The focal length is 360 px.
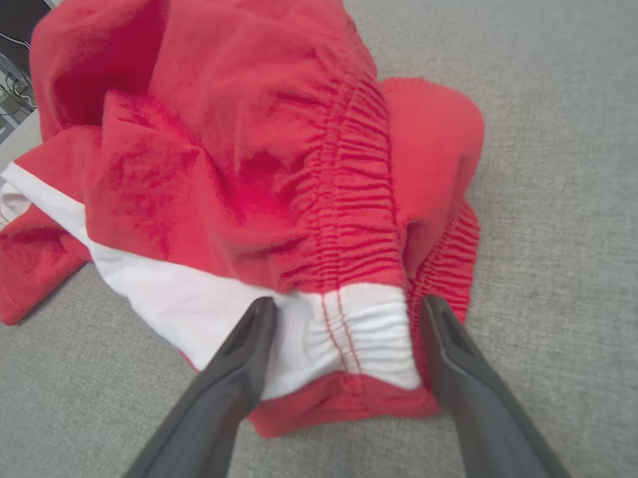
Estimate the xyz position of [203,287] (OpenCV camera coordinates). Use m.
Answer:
(-0.041, 0.017, 0.131)

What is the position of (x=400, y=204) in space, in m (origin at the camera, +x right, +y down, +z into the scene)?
(0.021, -0.009, 0.091)

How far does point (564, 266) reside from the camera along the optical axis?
3.77 inches

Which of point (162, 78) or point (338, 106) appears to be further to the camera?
point (162, 78)

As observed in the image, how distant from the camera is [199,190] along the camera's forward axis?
130 mm

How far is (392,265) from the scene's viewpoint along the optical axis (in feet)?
0.278

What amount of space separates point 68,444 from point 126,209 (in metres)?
0.103

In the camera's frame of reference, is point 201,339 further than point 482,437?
Yes

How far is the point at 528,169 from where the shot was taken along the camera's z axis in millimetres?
118

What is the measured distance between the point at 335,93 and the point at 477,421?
0.088 metres

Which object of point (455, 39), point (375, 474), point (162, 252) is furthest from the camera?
point (455, 39)

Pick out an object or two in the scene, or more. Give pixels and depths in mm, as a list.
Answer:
- garment (256,165): 108 mm

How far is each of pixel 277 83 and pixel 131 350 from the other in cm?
12.5

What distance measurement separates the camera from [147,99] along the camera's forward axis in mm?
165

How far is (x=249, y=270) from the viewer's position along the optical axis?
107mm

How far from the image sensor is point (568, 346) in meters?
0.085

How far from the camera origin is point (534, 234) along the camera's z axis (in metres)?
0.104

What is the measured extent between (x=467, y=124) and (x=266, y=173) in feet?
0.192
